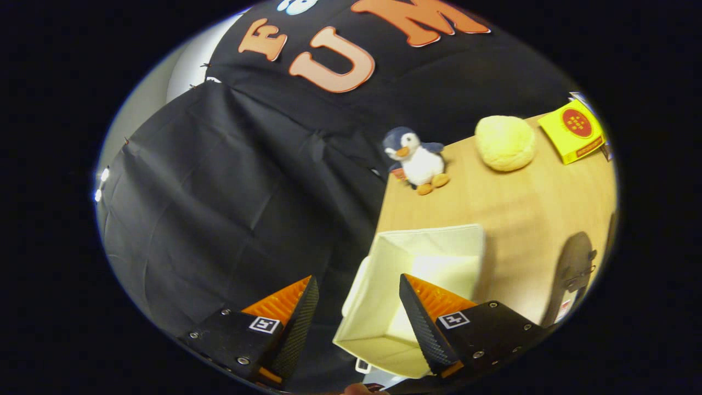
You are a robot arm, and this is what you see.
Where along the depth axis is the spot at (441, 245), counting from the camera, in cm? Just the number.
29.6
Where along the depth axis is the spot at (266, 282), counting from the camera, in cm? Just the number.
61.2
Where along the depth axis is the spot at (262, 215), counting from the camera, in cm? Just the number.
69.2
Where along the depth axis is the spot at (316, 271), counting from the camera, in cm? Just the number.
76.9
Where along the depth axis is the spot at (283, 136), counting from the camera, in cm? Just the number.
79.2
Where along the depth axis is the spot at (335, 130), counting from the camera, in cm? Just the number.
82.7
